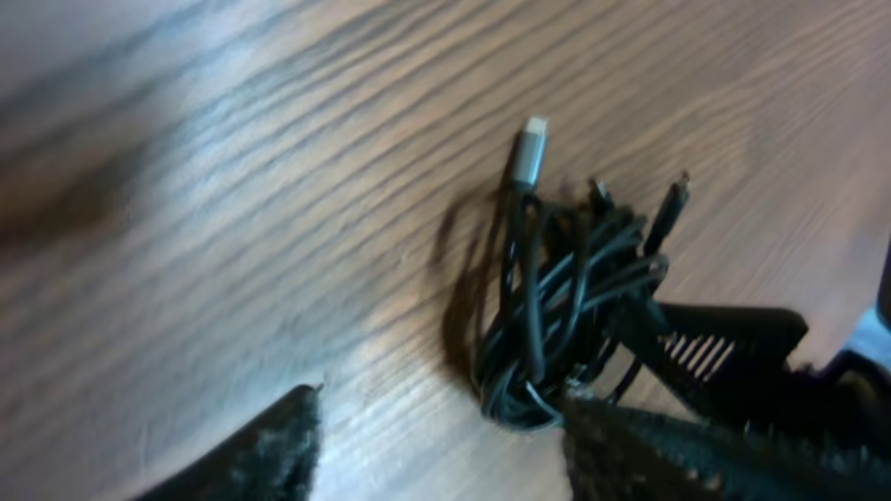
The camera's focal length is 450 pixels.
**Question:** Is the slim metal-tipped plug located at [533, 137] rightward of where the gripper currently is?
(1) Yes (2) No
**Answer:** 1

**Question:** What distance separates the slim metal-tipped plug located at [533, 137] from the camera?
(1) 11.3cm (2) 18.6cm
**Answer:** 2

